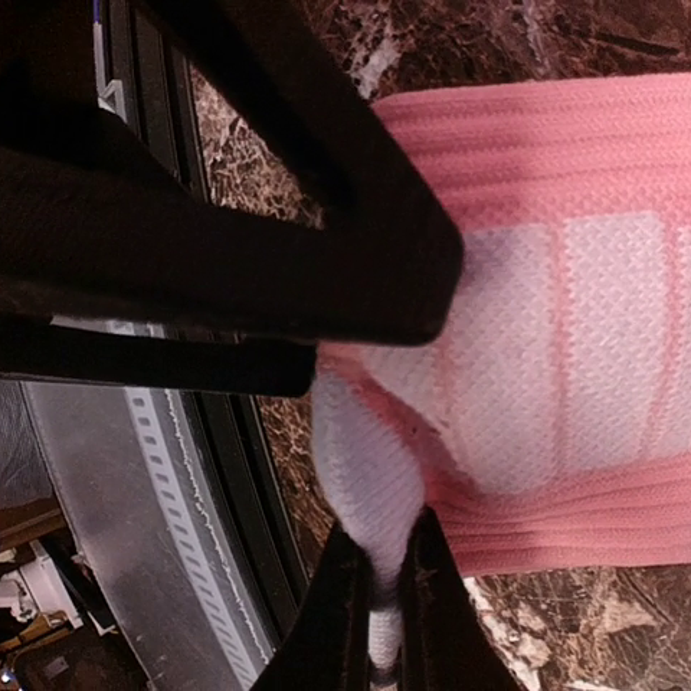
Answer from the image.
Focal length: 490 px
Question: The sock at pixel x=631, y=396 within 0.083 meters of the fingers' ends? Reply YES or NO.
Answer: YES

